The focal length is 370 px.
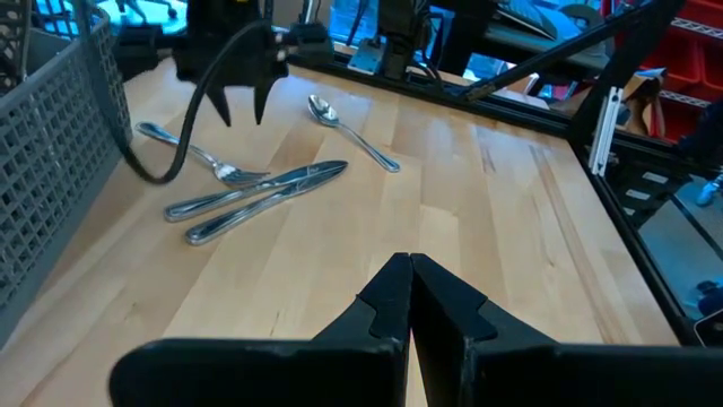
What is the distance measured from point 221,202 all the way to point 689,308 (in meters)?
0.51

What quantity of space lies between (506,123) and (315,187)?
42.6 cm

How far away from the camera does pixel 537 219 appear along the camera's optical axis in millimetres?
472

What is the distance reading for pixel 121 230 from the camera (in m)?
0.32

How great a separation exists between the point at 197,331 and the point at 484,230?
31.9 cm

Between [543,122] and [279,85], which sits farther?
[543,122]

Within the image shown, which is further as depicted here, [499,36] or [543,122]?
[499,36]

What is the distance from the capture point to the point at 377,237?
38.6 cm

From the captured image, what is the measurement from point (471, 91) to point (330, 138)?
306 mm

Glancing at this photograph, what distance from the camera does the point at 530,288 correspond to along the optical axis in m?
0.38

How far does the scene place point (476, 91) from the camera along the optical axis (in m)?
0.66

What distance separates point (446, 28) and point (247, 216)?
0.83 meters

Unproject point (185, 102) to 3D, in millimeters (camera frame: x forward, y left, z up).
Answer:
(499, 246, 144)

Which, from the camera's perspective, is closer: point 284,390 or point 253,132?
point 284,390

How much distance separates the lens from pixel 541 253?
0.42m

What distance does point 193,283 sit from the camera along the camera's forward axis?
301 millimetres

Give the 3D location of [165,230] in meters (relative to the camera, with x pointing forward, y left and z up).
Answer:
(0.335, 0.183, -0.021)

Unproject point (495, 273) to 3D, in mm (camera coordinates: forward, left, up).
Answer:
(384, -137, -69)

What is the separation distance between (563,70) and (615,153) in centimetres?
38.4

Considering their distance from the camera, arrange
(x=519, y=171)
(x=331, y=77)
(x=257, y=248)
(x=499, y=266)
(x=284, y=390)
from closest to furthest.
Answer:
(x=284, y=390) → (x=257, y=248) → (x=499, y=266) → (x=519, y=171) → (x=331, y=77)

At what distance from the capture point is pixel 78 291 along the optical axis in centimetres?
27.5

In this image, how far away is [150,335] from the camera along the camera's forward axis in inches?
10.36

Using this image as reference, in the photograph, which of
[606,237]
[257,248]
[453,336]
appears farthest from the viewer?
[606,237]
